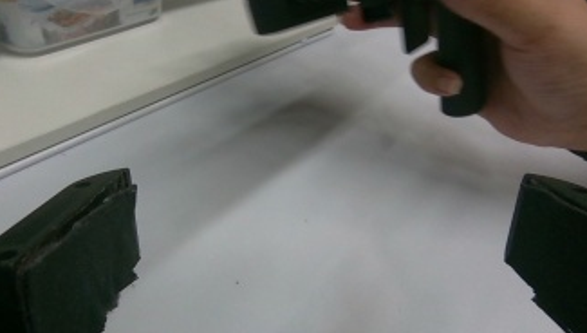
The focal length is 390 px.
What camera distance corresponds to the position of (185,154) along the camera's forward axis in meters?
0.219

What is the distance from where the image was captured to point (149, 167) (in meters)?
0.206

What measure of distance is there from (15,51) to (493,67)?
0.270 metres

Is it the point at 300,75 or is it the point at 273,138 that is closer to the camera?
the point at 273,138

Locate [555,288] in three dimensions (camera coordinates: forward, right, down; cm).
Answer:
(8.0, 5.3, 2.5)

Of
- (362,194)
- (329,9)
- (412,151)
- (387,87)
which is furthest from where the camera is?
(387,87)

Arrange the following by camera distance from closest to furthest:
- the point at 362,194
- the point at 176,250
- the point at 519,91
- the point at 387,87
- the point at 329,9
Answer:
the point at 329,9
the point at 176,250
the point at 519,91
the point at 362,194
the point at 387,87

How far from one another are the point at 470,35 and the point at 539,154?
0.542 ft

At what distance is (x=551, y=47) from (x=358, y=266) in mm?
126

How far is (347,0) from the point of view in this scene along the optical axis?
0.153 m

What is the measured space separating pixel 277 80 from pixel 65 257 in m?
0.250

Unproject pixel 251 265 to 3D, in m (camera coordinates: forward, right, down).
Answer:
(0.177, -0.019, 0.045)

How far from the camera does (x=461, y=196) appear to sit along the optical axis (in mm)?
248

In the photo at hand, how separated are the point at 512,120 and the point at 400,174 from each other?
7.0 cm

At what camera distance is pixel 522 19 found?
15.3cm

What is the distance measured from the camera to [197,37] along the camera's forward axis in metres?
0.291

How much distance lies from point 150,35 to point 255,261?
188mm

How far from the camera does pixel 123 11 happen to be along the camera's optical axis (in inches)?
10.28

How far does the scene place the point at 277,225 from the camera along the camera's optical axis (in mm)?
197

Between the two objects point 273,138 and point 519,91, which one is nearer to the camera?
point 519,91

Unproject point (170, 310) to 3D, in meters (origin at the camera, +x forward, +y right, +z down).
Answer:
(0.154, -0.049, 0.057)

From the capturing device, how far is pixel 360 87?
320mm
